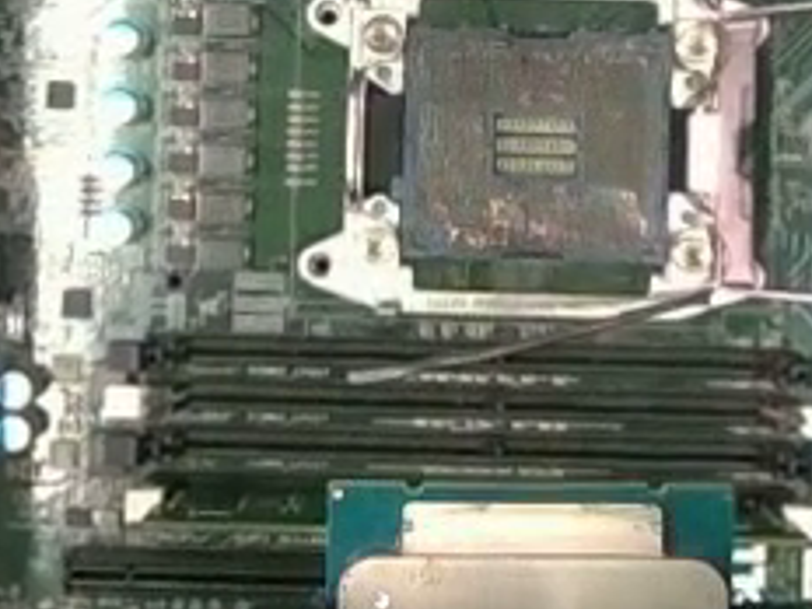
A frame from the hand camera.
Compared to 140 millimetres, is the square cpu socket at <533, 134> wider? nope
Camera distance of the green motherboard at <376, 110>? 310 millimetres
